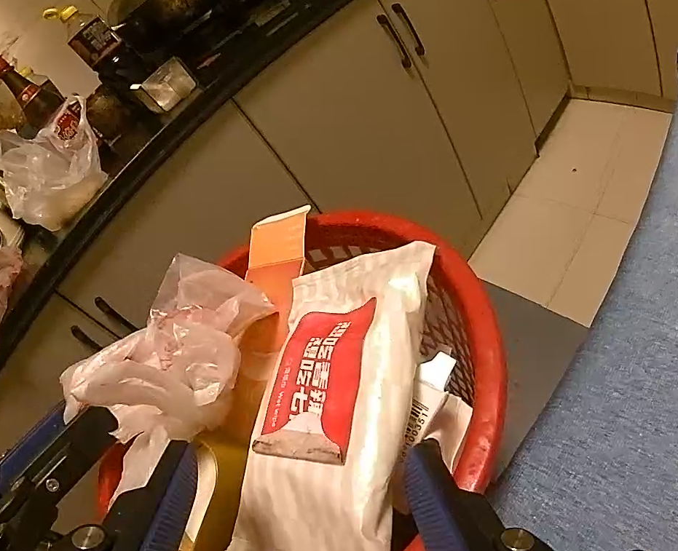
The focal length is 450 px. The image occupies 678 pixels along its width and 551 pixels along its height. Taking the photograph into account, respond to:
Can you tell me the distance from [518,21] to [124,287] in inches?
49.25

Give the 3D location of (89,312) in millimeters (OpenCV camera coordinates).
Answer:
(-363, 47, 580)

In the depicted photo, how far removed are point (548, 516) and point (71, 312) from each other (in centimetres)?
63.2

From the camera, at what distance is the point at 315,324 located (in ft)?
0.542

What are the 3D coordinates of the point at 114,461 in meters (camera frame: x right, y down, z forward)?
(-0.117, 0.095, 0.197)

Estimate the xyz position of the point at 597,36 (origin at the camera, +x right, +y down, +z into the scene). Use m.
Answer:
(0.866, -0.820, 1.145)

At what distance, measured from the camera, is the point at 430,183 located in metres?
1.001

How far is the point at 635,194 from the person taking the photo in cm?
106.8

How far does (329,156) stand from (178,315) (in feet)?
2.190

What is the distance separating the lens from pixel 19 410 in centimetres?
52.5

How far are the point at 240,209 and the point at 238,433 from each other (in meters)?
0.568

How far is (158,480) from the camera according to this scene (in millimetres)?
87

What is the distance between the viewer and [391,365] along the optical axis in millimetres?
136

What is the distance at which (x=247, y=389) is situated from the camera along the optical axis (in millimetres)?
184

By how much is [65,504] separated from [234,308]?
713 mm

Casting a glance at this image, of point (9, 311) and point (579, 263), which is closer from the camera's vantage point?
point (9, 311)

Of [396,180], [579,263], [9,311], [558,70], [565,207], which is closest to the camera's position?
[9,311]

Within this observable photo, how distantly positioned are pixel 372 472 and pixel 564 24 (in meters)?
1.616

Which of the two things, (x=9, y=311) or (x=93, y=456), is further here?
(x=9, y=311)

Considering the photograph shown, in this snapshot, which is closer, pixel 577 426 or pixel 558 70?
pixel 577 426

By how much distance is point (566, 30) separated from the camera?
121.8cm

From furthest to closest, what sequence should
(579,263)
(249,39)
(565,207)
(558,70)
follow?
(558,70) → (565,207) → (579,263) → (249,39)

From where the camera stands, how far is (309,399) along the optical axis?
5.66 inches
